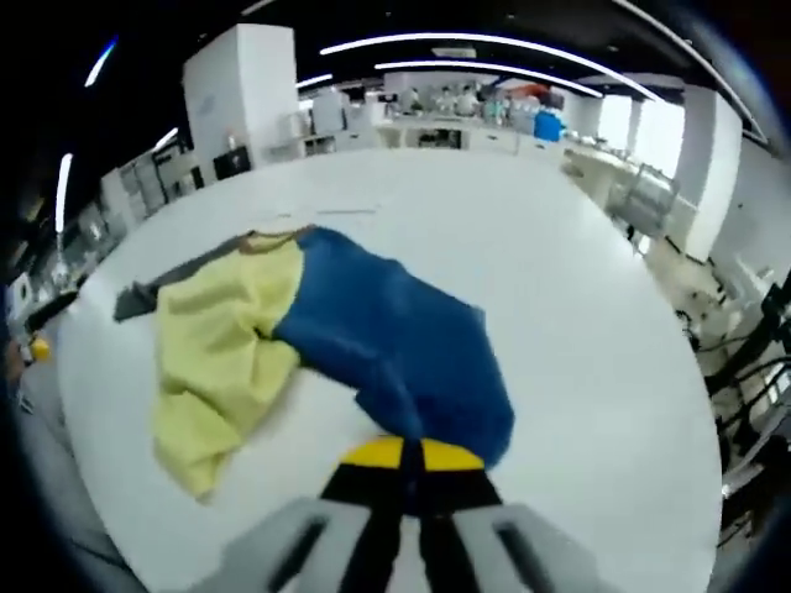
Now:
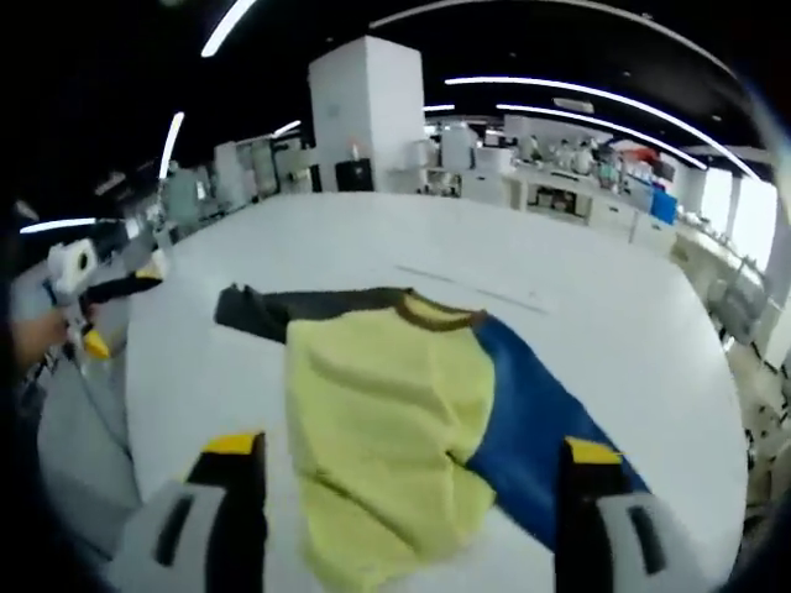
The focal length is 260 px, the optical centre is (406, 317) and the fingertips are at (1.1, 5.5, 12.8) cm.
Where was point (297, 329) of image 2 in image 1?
[165, 291]
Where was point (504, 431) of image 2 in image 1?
[311, 301]
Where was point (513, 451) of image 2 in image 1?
[318, 315]
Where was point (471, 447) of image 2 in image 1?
[275, 319]
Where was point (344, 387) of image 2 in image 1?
[190, 314]
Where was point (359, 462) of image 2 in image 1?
[191, 362]
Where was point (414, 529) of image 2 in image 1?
[223, 398]
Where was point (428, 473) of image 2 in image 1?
[237, 349]
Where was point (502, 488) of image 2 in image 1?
[308, 348]
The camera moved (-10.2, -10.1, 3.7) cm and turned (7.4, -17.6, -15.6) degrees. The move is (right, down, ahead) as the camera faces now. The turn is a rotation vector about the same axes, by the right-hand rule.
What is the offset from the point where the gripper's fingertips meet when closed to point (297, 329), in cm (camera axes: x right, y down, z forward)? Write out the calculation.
Match in image 1: (165, 291)
Lens distortion: too large to triangulate
Depth by eye: about 33.7 cm
Right of the camera: about -15.1 cm
Down from the camera: about 1.6 cm
From the fingertips = (right, down, depth) - fingertips = (-15.1, 1.6, 33.7) - (1.1, 5.5, 12.8) = (-16.2, -3.9, 20.9) cm
If I closed now, would that point be between the fingertips? no
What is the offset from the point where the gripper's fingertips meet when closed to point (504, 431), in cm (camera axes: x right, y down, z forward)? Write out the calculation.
Match in image 1: (311, 301)
Lens distortion: too large to triangulate
Depth by eye: about 21.0 cm
Right of the camera: about 9.0 cm
Down from the camera: about 10.4 cm
From the fingertips = (right, down, depth) - fingertips = (9.0, 10.4, 21.0) - (1.1, 5.5, 12.8) = (7.9, 4.9, 8.2) cm
If I closed now, would that point be between the fingertips? no
